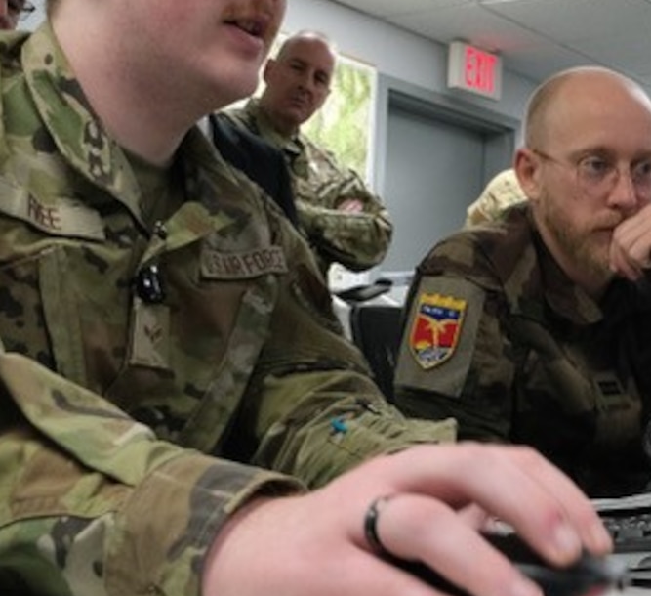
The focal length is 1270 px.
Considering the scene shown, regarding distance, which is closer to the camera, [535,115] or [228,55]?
[228,55]

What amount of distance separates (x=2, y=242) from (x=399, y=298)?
103 inches

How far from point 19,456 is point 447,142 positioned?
18.2 ft

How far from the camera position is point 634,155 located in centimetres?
187

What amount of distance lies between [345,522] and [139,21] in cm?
65

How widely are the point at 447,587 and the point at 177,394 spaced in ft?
1.77

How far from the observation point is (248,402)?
1097mm

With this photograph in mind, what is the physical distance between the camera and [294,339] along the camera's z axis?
3.70ft

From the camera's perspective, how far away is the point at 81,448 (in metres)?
0.63

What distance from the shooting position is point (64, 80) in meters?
1.05

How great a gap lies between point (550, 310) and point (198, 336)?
2.59ft

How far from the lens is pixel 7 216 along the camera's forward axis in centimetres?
95

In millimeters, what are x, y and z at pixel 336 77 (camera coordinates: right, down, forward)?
(43, -893, 5107)

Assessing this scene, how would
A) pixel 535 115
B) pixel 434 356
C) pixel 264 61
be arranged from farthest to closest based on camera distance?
pixel 535 115 > pixel 434 356 > pixel 264 61

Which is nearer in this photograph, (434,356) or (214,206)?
(214,206)

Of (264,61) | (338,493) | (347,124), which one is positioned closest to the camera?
(338,493)

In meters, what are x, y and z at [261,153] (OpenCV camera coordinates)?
(-0.11, -0.24, 2.09)

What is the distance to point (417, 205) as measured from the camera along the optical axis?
5.89 meters

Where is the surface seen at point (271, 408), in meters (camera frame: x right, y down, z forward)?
(-0.05, 0.09, 1.07)

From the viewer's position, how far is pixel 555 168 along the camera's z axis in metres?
1.86

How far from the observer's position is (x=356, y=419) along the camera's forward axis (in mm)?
1003

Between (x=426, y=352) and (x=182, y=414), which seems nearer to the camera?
(x=182, y=414)

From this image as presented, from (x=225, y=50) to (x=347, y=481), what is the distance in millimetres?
610
